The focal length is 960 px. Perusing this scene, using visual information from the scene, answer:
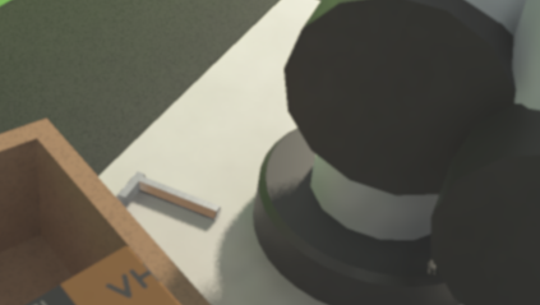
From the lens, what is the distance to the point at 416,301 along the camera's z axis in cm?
51.5

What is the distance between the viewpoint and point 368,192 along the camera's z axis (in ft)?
1.666

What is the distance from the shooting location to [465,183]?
0.406 meters

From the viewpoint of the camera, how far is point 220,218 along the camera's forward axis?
1.871 ft

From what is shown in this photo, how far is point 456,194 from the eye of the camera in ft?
1.350

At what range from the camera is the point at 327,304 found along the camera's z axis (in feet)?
1.721
